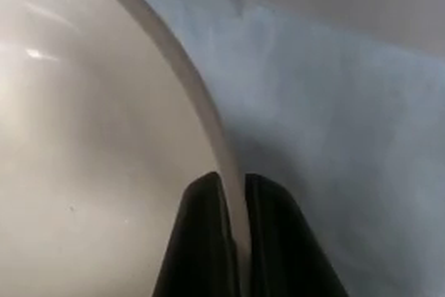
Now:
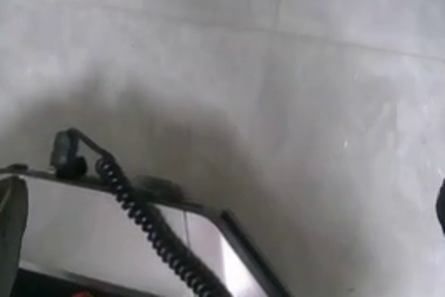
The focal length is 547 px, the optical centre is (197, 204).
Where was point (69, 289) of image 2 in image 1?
out of view
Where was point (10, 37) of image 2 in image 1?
hidden
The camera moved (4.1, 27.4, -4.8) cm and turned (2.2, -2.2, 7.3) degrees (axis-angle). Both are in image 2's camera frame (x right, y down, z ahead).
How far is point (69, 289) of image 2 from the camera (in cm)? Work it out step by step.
Match in image 1: out of view, so can't triangulate
Depth by eye ~ 58.0 cm
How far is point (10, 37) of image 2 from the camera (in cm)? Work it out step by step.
Match in image 1: hidden, so can't triangulate
Depth by eye ~ 80.8 cm
